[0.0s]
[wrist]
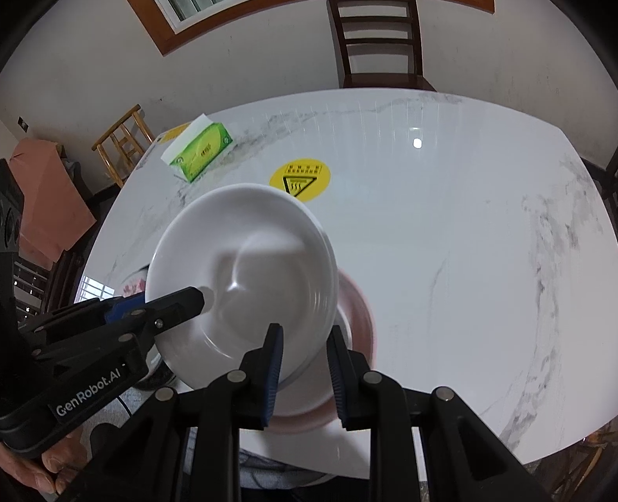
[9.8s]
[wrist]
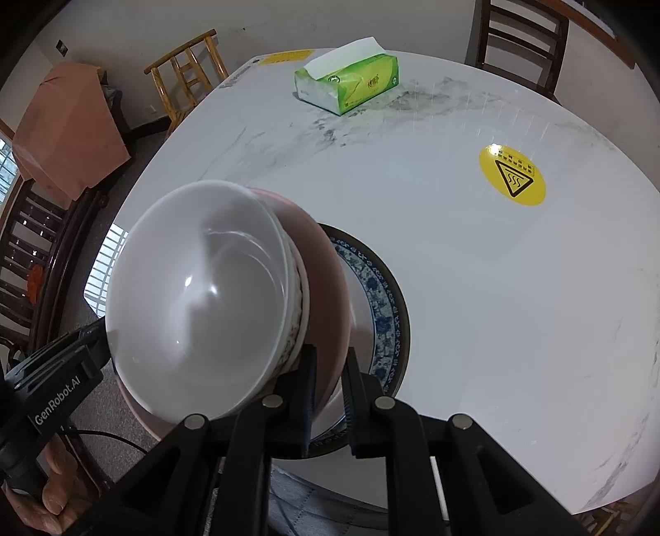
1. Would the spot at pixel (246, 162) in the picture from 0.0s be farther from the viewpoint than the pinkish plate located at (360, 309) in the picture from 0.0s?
Yes
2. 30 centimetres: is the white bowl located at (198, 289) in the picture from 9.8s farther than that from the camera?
No
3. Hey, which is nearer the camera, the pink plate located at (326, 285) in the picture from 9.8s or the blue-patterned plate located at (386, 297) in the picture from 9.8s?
The pink plate
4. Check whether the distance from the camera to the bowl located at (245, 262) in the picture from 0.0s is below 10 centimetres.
No
